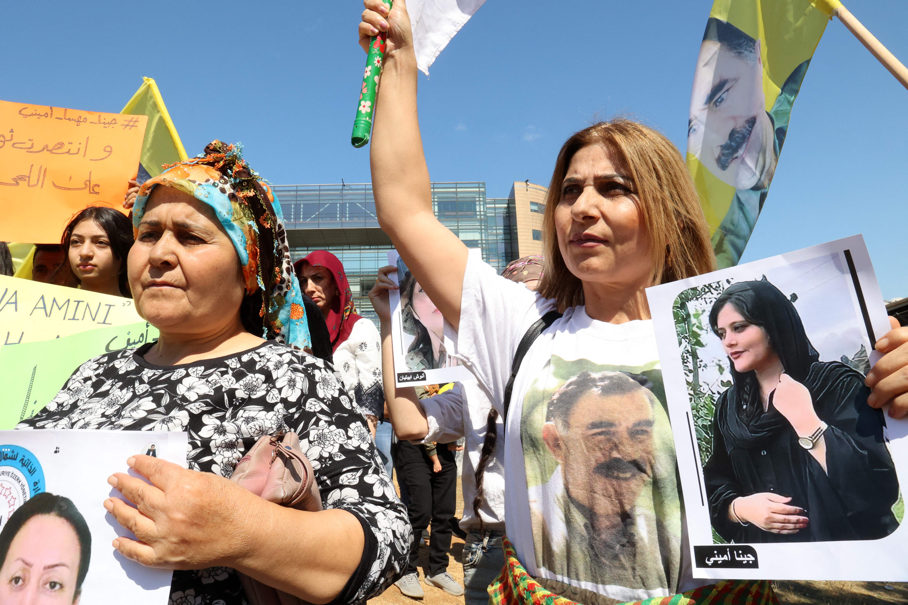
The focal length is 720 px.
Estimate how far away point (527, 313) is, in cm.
102.1
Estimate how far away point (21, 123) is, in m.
1.767
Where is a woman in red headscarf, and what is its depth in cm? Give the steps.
Pixel: (345, 332)
Opposite edges: (314, 252), (374, 435)
Size in the image = sqrt((374 - 314)^2 + (435 - 252)^2) = 193 px
True size: about 66.9 cm
Depth = focal length * true size / size in the image = 720 * 66.9 / 193 = 249.6 cm
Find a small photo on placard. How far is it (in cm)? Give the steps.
Pixel: (420, 334)
Opposite edges: (395, 250), (433, 383)
Size in the image = sqrt((433 - 395)^2 + (383 - 250)^2) = 138 px
True size: about 28.1 cm
Depth = focal length * true size / size in the image = 720 * 28.1 / 138 = 146.6 cm
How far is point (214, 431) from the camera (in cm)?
89.5
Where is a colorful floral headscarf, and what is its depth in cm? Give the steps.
Pixel: (245, 231)
Opposite edges: (196, 157), (311, 346)
Size in the image = sqrt((311 - 196)^2 + (346 - 157)^2) = 221 px
True size: about 33.1 cm
Depth = focal length * true size / size in the image = 720 * 33.1 / 221 = 107.8 cm
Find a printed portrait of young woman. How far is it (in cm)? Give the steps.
Pixel: (792, 433)
Opposite edges: (739, 282), (830, 540)
Size in the image = sqrt((830 - 739)^2 + (540 - 282)^2) = 274 px
True size: about 30.0 cm
Depth = focal length * true size / size in the image = 720 * 30.0 / 274 = 78.8 cm
